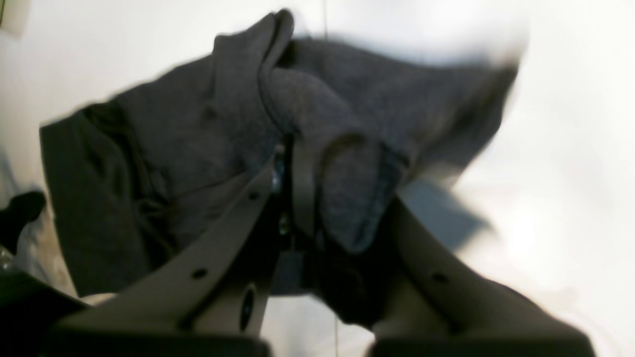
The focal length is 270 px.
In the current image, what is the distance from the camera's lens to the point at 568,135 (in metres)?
0.14

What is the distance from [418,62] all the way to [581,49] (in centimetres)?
7.3

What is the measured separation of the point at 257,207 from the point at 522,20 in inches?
6.18

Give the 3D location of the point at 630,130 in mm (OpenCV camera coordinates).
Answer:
(148, -23, 126)

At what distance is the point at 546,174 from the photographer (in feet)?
0.47

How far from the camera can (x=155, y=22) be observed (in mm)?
239

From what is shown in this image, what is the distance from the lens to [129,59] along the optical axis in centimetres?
26.1

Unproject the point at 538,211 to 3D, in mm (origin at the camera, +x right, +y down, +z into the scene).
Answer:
(121, 18, 148)

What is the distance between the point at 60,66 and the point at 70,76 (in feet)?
0.08

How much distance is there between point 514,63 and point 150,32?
28.3 centimetres

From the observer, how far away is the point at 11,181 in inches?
16.55

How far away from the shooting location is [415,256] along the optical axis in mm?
66

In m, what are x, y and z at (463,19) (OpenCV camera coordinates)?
(0.077, -0.085, 0.144)

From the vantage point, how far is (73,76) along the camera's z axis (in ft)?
1.00

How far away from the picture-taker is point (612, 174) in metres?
0.13

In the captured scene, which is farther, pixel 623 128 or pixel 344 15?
pixel 344 15

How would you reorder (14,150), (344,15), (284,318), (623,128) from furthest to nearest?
(14,150) > (284,318) > (344,15) > (623,128)

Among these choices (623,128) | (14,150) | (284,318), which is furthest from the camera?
(14,150)

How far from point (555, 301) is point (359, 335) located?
0.420ft

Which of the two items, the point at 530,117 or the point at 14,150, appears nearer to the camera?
the point at 530,117

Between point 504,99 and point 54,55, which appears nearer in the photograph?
point 504,99

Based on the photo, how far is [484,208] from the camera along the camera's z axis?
0.519 feet

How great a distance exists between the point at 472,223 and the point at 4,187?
0.66 meters
